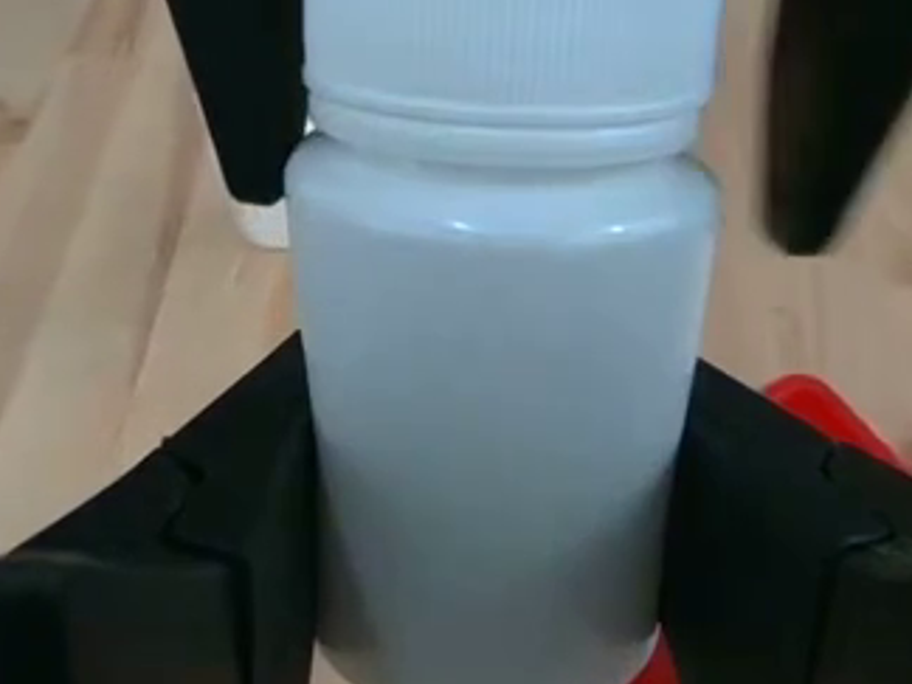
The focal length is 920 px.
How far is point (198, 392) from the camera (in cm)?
32.4
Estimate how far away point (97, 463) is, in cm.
31.1
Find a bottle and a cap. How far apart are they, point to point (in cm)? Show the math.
Bottle: at (502, 195), depth ≈ 6.6 cm
Cap: at (508, 21), depth ≈ 6.2 cm
Offset across the image ≈ 1.2 cm
Depth offset = 6.6 - 6.2 = 0.4 cm
Total distance = sqrt(offset across the image^2 + depth offset^2) = sqrt(1.2^2 + 0.4^2) = 1.3 cm
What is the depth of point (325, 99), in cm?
7.1
